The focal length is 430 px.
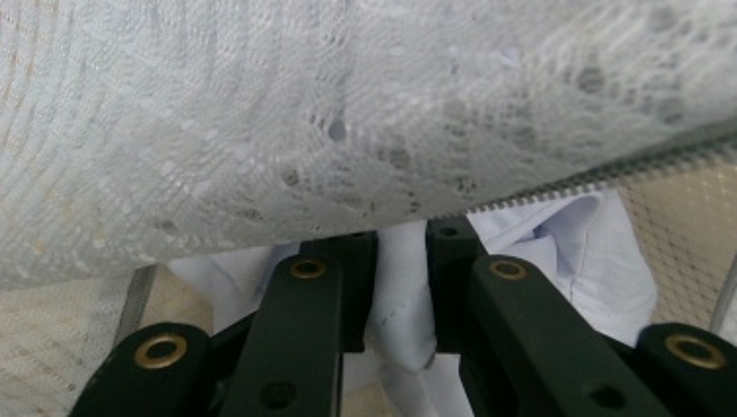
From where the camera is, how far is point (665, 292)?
7.37 inches

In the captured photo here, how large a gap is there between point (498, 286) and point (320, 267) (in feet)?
0.099

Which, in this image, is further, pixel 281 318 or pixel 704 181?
pixel 704 181

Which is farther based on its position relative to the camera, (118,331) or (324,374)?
(118,331)

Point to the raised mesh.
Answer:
(236, 118)

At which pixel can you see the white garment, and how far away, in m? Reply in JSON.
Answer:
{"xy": [567, 255], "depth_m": 0.129}

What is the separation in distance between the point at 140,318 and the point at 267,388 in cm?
9.6

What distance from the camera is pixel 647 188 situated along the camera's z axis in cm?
21.1

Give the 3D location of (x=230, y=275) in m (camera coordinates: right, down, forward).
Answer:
(-0.033, 0.016, 0.102)

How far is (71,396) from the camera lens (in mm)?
120

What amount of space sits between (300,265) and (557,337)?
0.042 m

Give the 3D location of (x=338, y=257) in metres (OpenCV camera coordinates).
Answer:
(-0.006, 0.009, 0.081)

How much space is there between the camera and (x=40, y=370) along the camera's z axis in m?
0.121

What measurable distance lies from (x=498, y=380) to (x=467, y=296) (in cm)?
1.4

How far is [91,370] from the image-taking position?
12.4 cm

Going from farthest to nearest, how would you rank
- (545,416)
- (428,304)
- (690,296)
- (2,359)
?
1. (690,296)
2. (2,359)
3. (428,304)
4. (545,416)

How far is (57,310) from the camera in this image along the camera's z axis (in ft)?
0.421

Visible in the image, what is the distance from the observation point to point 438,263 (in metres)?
0.081

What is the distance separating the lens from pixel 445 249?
0.268 ft
